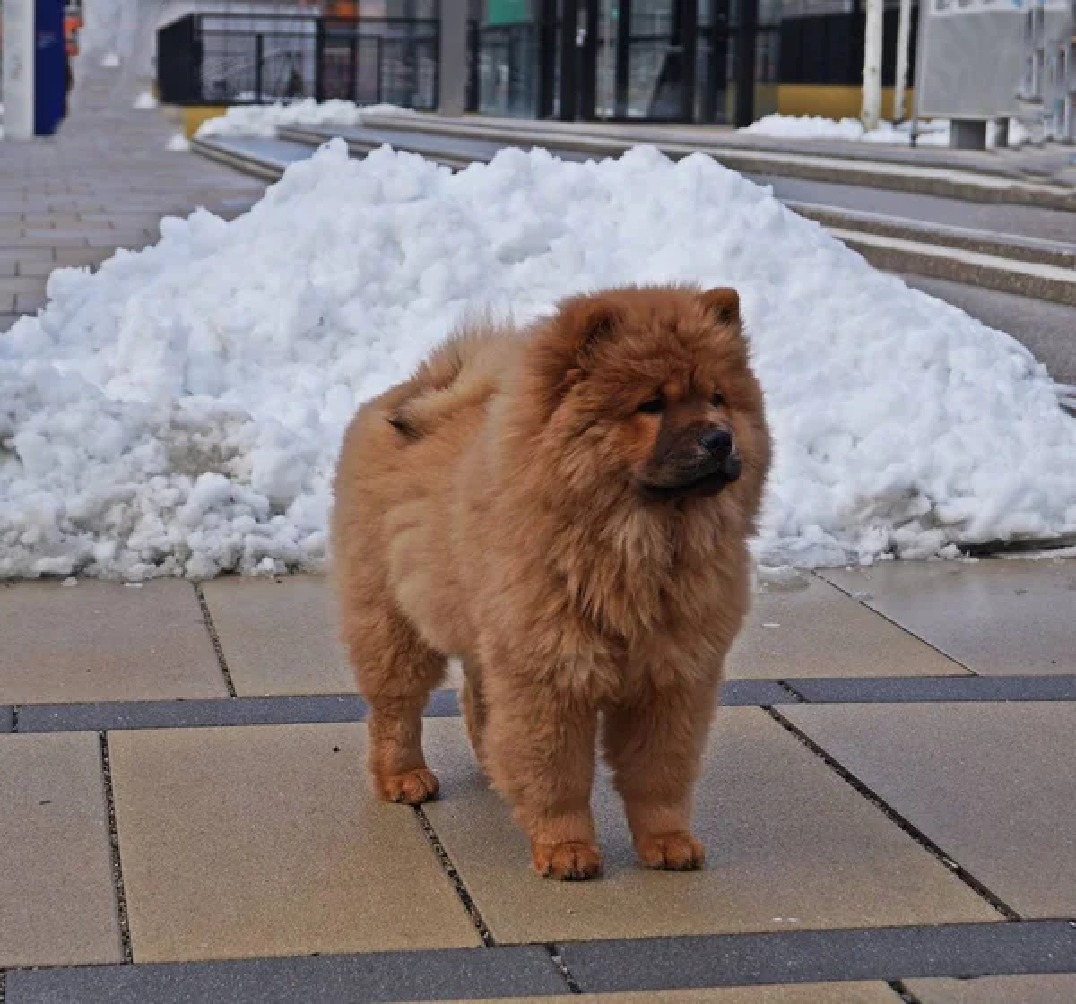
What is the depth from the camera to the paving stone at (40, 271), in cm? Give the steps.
Edges: (15, 267), (61, 268)
Actual span parallel to the image plane ≈ 34.8 cm
Span in pixels = sqrt((61 - 15)^2 + (268 - 267)^2) = 46 px
Focal length ≈ 1850 px
Distance = focal length * actual span / span in pixels = 1850 * 34.8 / 46 = 1399.6 cm
